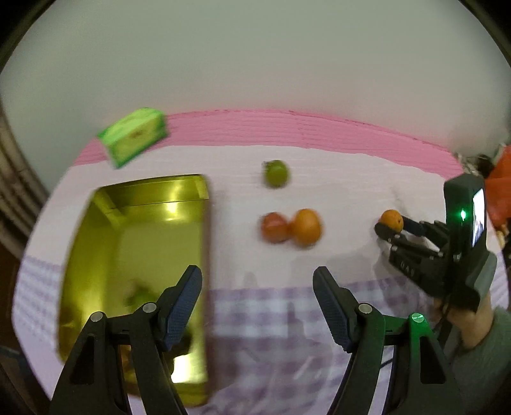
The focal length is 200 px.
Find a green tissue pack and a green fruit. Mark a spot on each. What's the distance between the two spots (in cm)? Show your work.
Green tissue pack: pixel (144, 127), depth ~ 29.6 cm
Green fruit: pixel (275, 169), depth ~ 25.1 cm
Gap across the image ~ 25.6 cm
Depth gap = 29.6 - 25.1 = 4.5 cm
Total distance = sqrt(gap across the image**2 + depth gap**2) = sqrt(25.6**2 + 4.5**2) = 26.0 cm
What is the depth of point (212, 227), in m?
0.229
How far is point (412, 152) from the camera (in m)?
0.369
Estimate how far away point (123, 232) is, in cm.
21.7
